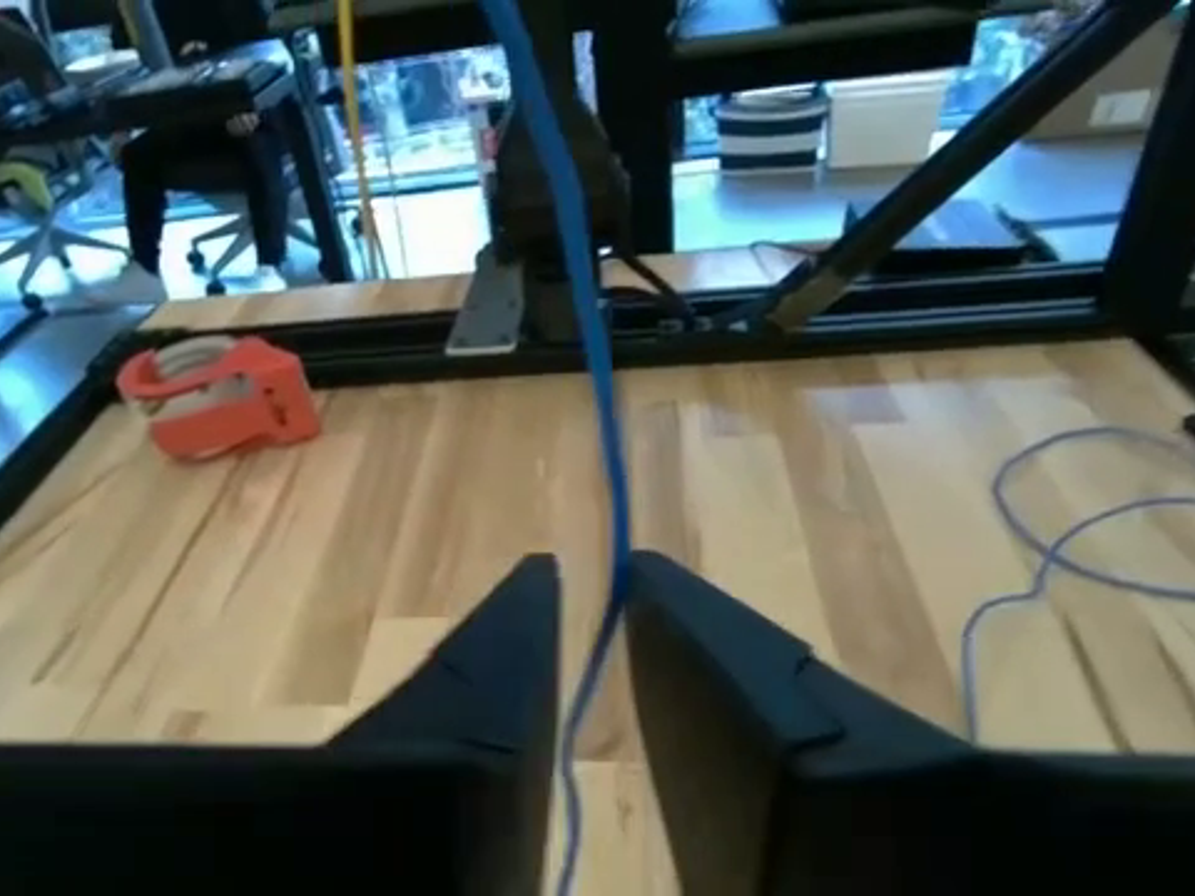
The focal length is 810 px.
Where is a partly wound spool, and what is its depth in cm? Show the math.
Location: (220, 389)
Opposite edges: (137, 408), (303, 380)
Span in the image = √((303 - 137)² + (408 - 380)²) = 168 px
True span ≈ 11.1 cm
Depth = focal length · true span / span in the image = 810 · 11.1 / 168 = 53.5 cm
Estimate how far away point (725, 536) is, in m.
0.420
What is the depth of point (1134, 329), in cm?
50.1
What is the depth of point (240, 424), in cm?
53.0
